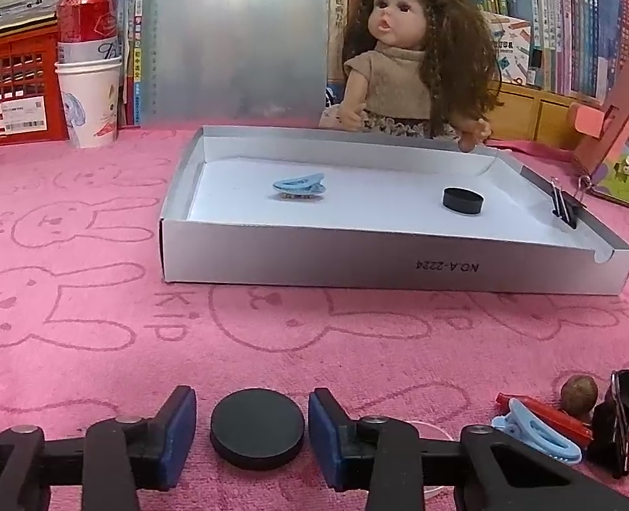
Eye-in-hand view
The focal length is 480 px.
### Find how much deeper the black cap at pixel x=461, y=199 is than the flat black disc at pixel x=257, y=435 in this image. Give it in cm.
22 centimetres

### how far away is the blue clip at pixel x=298, y=186 from the camera in this shot
Give it in cm.
36 centimetres

### What depth does the camera see point x=378, y=283 at? Give it in cm.
25 centimetres

### I need to know: is the can at pixel x=87, y=15 nearer the camera than the silver box at pixel x=387, y=263 is?
No

